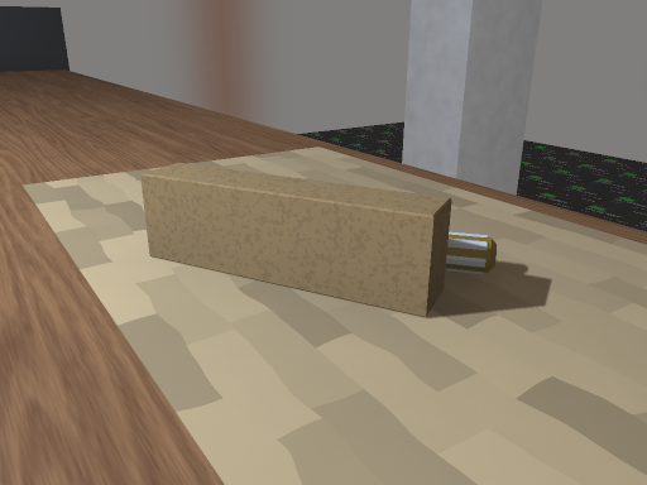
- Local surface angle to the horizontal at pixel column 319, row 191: 0°
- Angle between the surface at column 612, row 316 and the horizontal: 0°
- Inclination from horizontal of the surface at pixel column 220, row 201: 90°
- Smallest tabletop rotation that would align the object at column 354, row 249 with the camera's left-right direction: 26°
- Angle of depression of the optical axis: 21°
